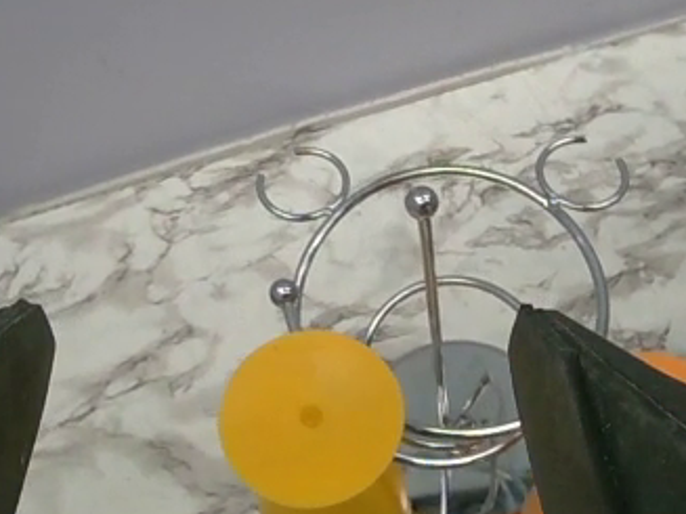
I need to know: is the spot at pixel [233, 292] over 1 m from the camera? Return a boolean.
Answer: false
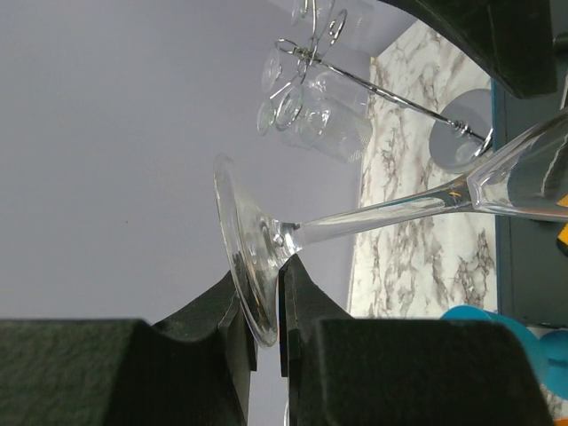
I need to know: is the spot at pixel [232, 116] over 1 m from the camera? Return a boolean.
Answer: false
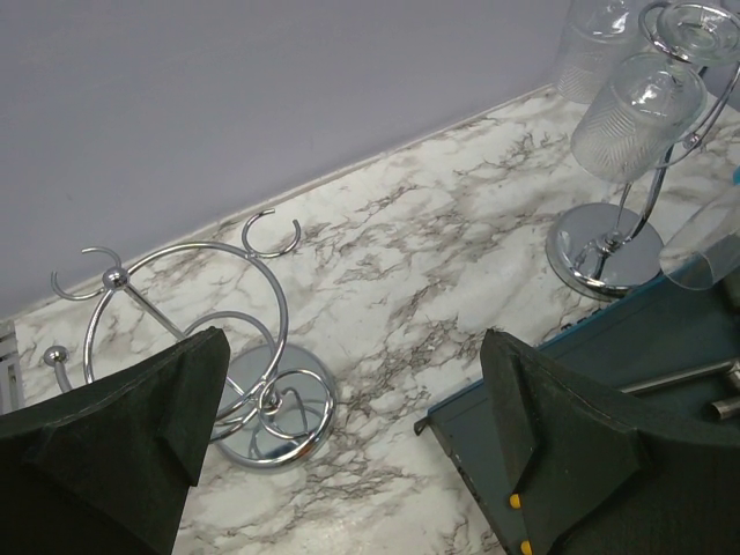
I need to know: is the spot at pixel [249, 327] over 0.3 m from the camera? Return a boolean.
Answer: true
